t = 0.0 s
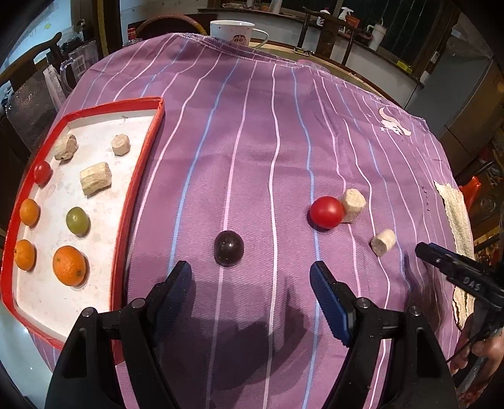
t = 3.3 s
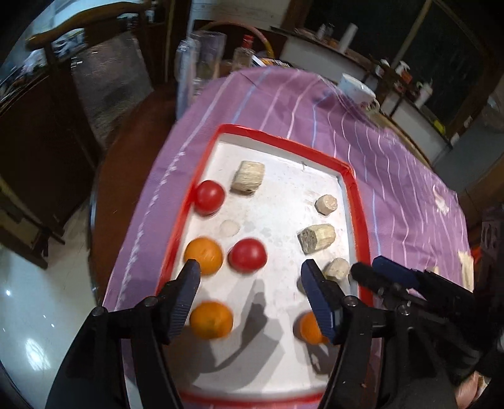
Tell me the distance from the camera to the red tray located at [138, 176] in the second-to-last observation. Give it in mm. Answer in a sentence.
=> The depth is 156 mm.
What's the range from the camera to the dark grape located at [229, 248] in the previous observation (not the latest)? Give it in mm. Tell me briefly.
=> About 142 mm.
